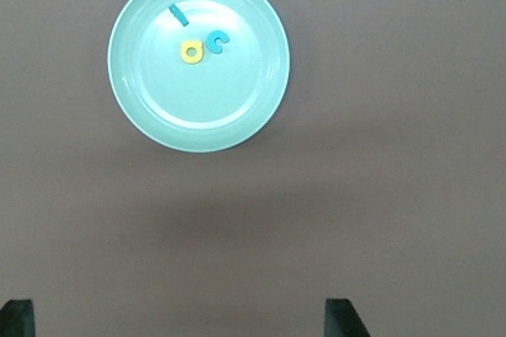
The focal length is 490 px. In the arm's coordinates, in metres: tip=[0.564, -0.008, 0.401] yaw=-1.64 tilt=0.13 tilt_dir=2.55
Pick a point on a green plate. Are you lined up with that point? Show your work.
Green plate: at (198, 57)
Where the gripper would land: (226, 107)
Error right in the picture ~ -0.030 m
Error up in the picture ~ 0.056 m
Picture right, in the arm's axes = (cos(yaw), sin(yaw)) = (cos(-1.64), sin(-1.64)) = (-0.069, -0.998)
Picture up, in the arm's axes = (-sin(yaw), cos(yaw)) = (0.998, -0.069)
Move = error right * picture right + error up * picture up = -0.030 * (-0.069, -0.998) + 0.056 * (0.998, -0.069) = (0.058, 0.026) m
Target = tip + move = (0.564, -0.008) + (0.058, 0.026) = (0.622, 0.018) m
Length of the move = sqrt(0.058**2 + 0.026**2) = 0.064 m
Lined up (within 0.02 m)? 0.064 >= 0.02, so no
